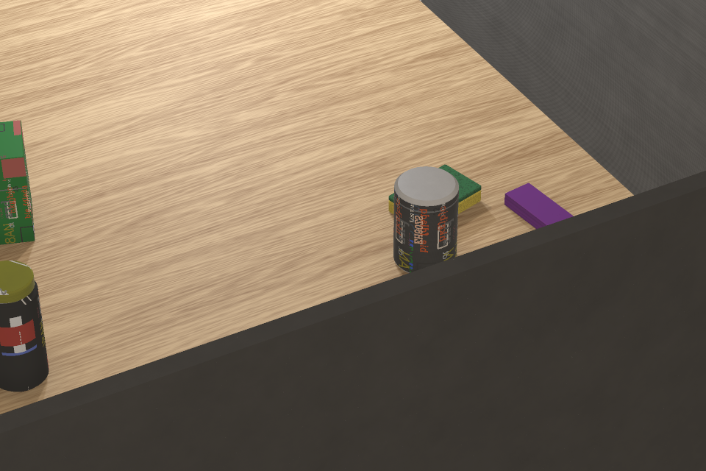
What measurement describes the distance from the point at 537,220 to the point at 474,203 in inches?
3.44

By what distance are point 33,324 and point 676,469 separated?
0.685 meters

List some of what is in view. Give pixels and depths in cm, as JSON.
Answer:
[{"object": "block", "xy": [535, 206], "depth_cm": 228.3}]

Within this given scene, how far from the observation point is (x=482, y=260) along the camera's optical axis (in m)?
1.618

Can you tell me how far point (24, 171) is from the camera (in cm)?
220.1

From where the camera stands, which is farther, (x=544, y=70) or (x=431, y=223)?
(x=544, y=70)

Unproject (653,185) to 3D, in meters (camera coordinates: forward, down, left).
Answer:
(2.729, -0.071, -0.431)

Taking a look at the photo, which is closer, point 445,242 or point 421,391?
point 421,391

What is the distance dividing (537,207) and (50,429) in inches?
37.15

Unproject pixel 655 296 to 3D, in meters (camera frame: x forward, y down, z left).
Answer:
(1.752, 0.056, -0.279)

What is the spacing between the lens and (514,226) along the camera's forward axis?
228.4 cm

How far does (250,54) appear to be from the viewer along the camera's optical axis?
2588 millimetres

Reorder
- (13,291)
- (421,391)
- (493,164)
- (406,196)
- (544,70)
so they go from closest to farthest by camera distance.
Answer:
(421,391) → (13,291) → (406,196) → (493,164) → (544,70)

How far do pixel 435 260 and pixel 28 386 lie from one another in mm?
487

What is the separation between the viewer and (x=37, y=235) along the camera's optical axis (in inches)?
89.51

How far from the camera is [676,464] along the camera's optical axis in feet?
6.299

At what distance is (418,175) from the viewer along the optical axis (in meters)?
2.179

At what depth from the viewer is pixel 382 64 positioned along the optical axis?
2568 millimetres
